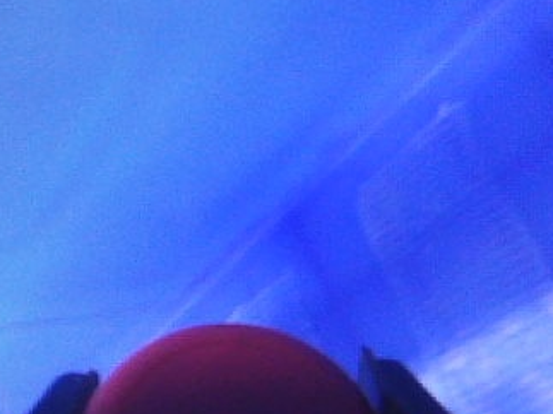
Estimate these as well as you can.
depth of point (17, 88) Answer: Estimated at 118 mm.
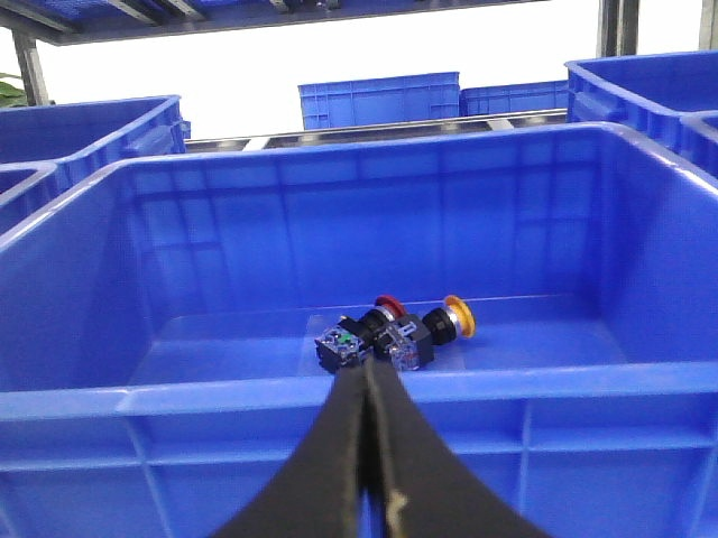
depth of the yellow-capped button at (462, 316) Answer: Estimated at 454 mm.
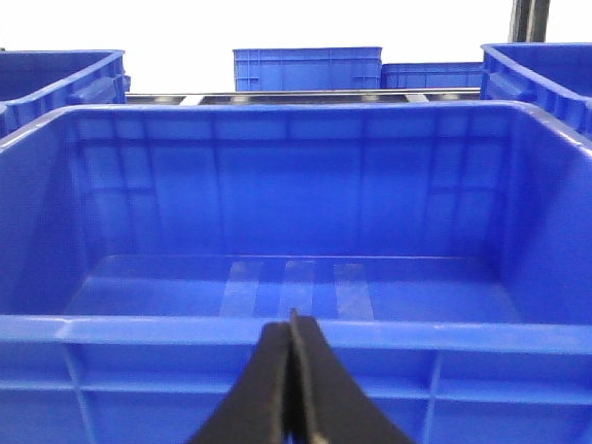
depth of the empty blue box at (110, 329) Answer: Estimated at 188 mm.
